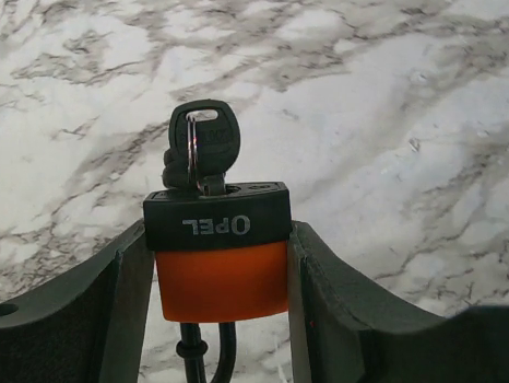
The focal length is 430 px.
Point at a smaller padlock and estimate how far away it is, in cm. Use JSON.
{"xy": [219, 246], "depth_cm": 12.9}
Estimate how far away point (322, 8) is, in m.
0.290
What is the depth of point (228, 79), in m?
0.283
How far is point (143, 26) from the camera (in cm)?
29.9
